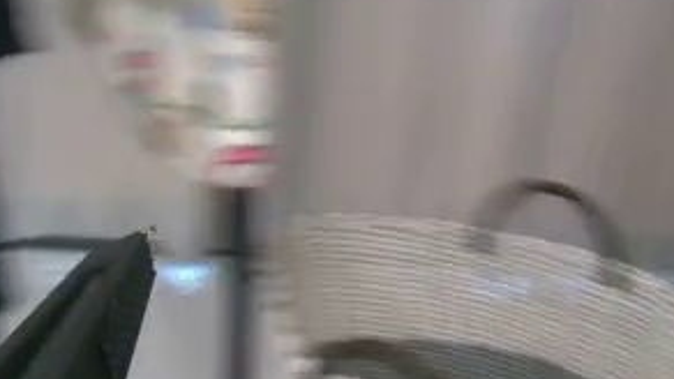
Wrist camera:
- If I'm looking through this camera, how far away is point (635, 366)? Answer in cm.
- around 72.8cm
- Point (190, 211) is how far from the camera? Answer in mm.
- around 1497mm
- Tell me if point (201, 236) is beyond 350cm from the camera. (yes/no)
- no
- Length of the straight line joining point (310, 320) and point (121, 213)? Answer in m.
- around 0.821m
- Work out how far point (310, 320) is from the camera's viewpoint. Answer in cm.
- around 81.4cm
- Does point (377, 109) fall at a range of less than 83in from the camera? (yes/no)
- yes
